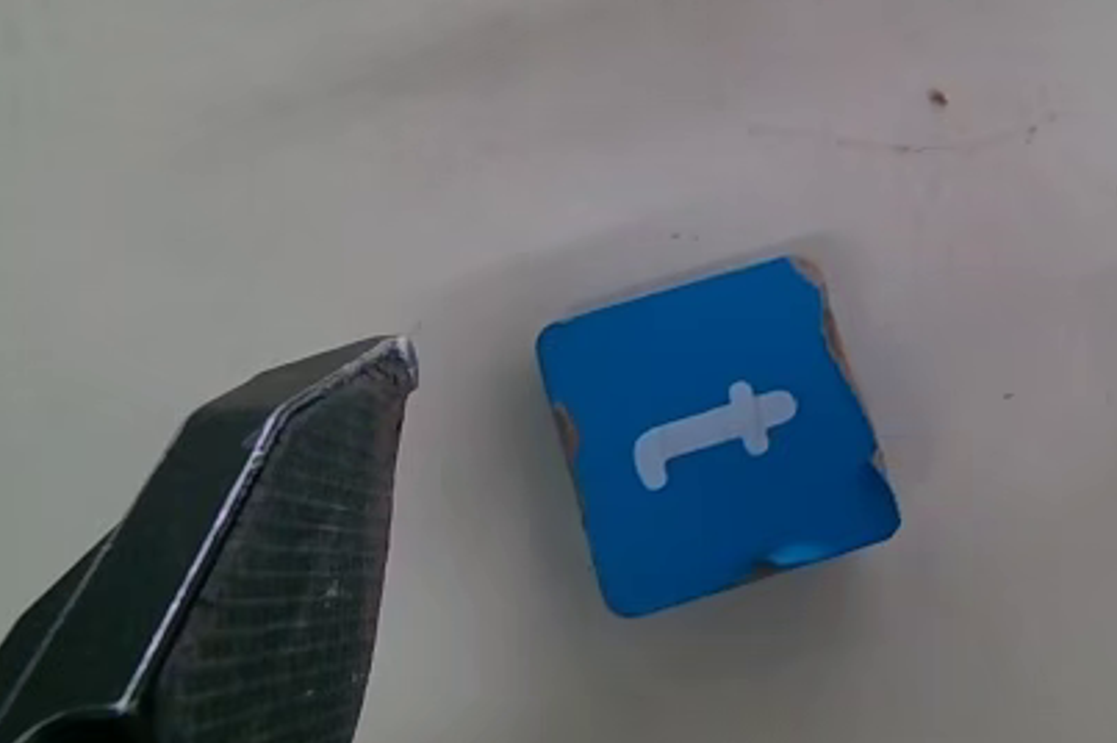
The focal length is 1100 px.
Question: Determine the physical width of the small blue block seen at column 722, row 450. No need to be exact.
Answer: 1 inch

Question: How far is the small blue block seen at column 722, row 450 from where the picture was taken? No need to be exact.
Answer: 4 inches

